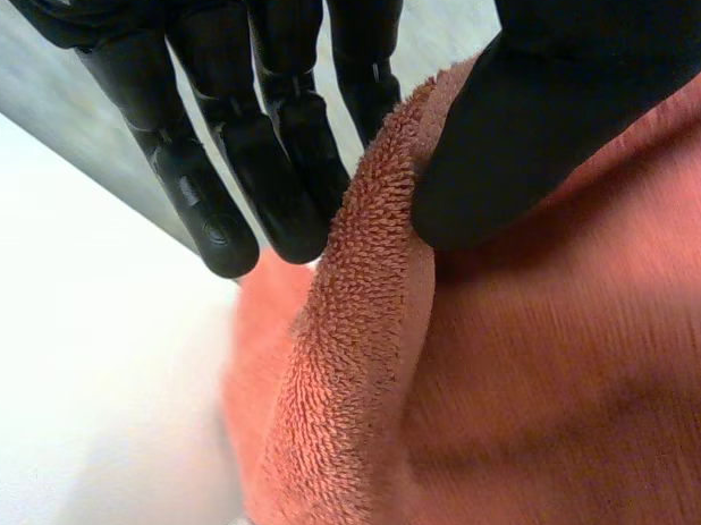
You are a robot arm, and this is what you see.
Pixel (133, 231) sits 16.8 in from the camera.
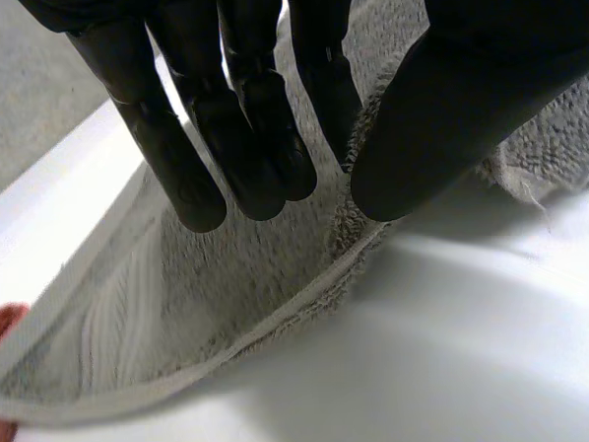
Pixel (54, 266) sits 10.5 in from the camera.
